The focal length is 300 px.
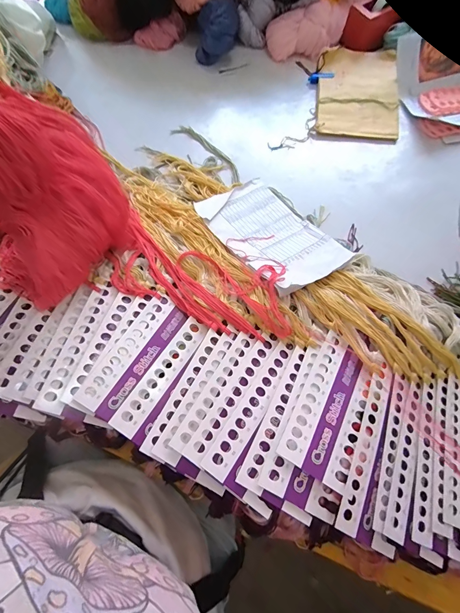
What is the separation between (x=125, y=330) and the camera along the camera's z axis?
0.365m

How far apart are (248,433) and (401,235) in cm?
39.6

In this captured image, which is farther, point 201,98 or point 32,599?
point 201,98

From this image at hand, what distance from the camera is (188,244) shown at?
41.7 centimetres

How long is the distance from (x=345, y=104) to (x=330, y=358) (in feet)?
1.647

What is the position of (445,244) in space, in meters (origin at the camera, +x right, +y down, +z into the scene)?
(0.343, -0.098, 0.483)

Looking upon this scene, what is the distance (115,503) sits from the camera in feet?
1.123

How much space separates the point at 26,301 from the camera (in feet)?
1.232

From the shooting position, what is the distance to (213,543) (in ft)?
1.386

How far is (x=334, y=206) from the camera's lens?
506 mm

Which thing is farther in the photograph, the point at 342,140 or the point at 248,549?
the point at 248,549

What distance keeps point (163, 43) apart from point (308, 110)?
348 mm

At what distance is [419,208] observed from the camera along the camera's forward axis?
50.2 cm

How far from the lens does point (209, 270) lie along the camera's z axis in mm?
407

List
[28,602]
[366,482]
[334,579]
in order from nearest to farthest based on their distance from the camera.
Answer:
[28,602] < [366,482] < [334,579]

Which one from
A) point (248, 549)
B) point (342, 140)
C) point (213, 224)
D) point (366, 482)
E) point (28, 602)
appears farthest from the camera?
point (248, 549)

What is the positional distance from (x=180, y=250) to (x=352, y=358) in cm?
26.2

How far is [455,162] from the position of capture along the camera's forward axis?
534 millimetres

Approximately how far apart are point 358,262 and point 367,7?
1.778ft

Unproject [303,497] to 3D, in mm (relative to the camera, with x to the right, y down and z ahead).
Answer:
(72, 189, 299)

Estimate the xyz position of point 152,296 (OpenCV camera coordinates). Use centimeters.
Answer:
(-9.9, -1.2, 38.8)

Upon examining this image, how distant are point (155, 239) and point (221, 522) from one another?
0.437m

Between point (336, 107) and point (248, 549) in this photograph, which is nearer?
point (336, 107)
